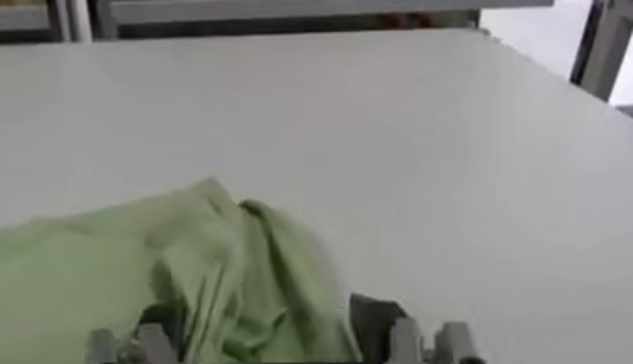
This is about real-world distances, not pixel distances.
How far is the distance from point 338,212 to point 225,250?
0.08 meters

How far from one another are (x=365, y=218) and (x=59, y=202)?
6.79 inches

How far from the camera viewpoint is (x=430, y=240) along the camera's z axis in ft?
0.98

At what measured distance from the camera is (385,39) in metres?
0.59

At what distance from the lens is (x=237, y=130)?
0.40m

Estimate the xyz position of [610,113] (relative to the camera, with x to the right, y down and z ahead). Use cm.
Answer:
(22.5, -5.3, 45.4)

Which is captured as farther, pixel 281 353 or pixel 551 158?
pixel 551 158

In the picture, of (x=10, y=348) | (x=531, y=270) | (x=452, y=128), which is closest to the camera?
(x=10, y=348)

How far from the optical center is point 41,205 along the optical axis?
29.8 centimetres

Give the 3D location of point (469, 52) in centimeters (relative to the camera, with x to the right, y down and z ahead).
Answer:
(15.0, -12.8, 57.2)

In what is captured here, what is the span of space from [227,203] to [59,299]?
9.3 centimetres

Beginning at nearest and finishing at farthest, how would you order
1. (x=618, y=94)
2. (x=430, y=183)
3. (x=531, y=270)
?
(x=531, y=270) < (x=430, y=183) < (x=618, y=94)

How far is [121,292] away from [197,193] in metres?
0.07

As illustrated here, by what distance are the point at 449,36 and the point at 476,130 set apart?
0.23 metres

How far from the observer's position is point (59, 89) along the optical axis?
436mm

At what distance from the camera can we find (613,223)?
0.32 meters

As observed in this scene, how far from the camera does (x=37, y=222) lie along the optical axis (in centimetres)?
27.0

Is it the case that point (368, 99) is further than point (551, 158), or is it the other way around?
point (368, 99)

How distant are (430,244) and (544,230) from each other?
2.61 inches

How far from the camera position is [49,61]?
1.608ft

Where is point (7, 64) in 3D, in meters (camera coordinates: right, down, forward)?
(-0.281, -0.107, 0.480)

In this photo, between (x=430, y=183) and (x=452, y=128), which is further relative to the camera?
(x=452, y=128)

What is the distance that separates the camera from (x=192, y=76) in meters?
0.48
